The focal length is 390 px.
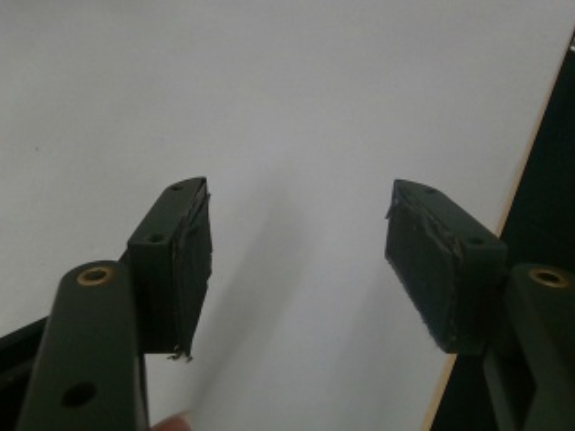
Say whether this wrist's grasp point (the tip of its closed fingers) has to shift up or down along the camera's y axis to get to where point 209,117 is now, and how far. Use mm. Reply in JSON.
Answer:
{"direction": "up", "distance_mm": 39}

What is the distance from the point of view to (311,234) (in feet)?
0.529

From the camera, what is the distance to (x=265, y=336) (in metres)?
0.145

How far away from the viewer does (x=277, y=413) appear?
0.450 ft

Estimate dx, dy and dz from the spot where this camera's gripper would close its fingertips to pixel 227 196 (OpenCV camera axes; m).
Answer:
(-0.026, -0.003, 0.053)

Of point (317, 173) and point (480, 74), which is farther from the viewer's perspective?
point (480, 74)

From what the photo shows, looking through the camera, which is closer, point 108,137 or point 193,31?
point 108,137

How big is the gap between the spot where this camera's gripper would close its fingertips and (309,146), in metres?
0.072

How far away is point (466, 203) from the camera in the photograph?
0.583 ft

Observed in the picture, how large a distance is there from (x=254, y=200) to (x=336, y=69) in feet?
0.264

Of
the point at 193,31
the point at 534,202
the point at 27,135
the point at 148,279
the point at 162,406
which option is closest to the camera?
the point at 148,279

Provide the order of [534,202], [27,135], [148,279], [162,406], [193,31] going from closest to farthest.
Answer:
[148,279], [162,406], [27,135], [193,31], [534,202]

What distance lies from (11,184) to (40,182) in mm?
11

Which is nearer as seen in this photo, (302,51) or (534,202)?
(302,51)

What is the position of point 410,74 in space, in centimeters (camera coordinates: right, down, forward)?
(6.2, -7.1, 19.7)

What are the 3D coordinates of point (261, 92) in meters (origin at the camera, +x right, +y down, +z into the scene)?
(-0.012, -0.057, 0.180)

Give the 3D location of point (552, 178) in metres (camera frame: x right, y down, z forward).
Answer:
(0.179, -0.025, 0.268)

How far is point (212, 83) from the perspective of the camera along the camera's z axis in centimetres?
17.7

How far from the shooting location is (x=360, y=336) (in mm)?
151

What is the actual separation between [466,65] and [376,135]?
0.070 m

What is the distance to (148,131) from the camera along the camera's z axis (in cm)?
16.5

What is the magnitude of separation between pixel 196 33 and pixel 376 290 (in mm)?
144

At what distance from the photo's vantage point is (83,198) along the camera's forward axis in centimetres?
15.1

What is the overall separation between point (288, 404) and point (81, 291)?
3.79 inches

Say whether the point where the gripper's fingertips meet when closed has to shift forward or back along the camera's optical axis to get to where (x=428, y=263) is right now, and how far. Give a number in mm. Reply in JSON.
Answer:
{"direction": "back", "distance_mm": 17}

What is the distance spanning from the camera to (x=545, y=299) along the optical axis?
0.069 metres
